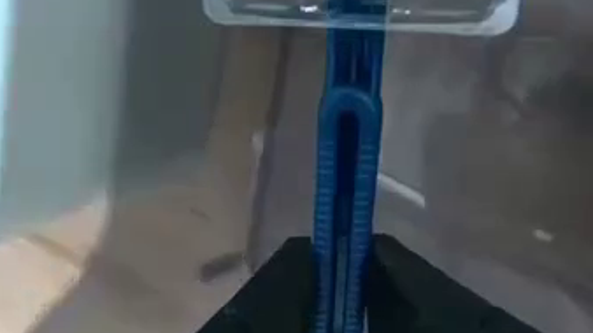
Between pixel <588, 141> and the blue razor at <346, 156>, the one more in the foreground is the blue razor at <346, 156>.
